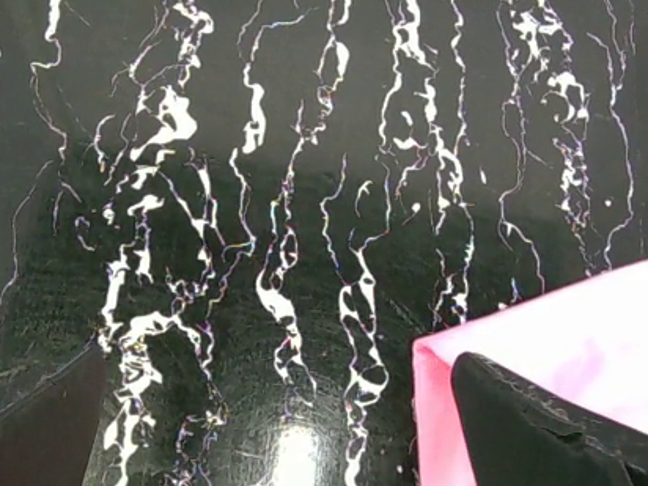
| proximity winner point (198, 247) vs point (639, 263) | point (198, 247) |
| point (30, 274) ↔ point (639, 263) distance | 0.418m |
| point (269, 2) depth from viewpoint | 0.453m |
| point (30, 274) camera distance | 0.354m |
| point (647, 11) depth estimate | 0.542m |
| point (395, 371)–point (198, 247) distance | 0.149m |
